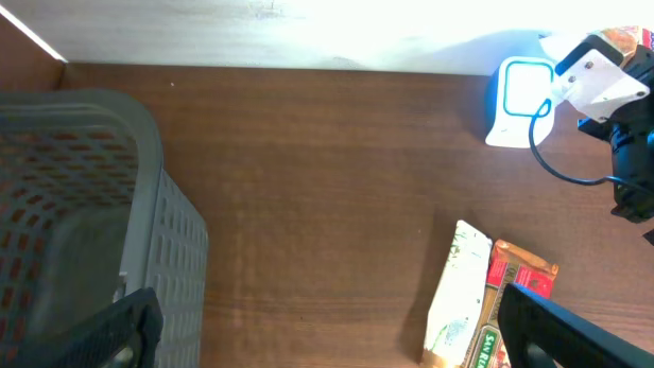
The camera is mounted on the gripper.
Question: Let me know the depth of pixel (262, 203). Roughly is fine.
Answer: 559 mm

Question: does the camera sit more than 1000 mm from pixel (290, 117)
Write 1 for yes and 0 for no.
Answer: 0

Question: Estimate the camera's range to the scanner at (519, 103). Roughly is fine.
Answer: 524 mm

Question: Which of these two is further from the camera: pixel (67, 336), pixel (277, 74)?
Answer: Pixel (277, 74)

Question: Looking at this photo, what's the depth of pixel (349, 216)? Roughly is fine.
Answer: 548 mm

Question: How far away does pixel (203, 303) sit from the point where this was shot? Roughly is fine.
Answer: 510 mm

Question: Under 200 mm from the camera, pixel (424, 299)? Write 1 for yes and 0 for no.
Answer: 0

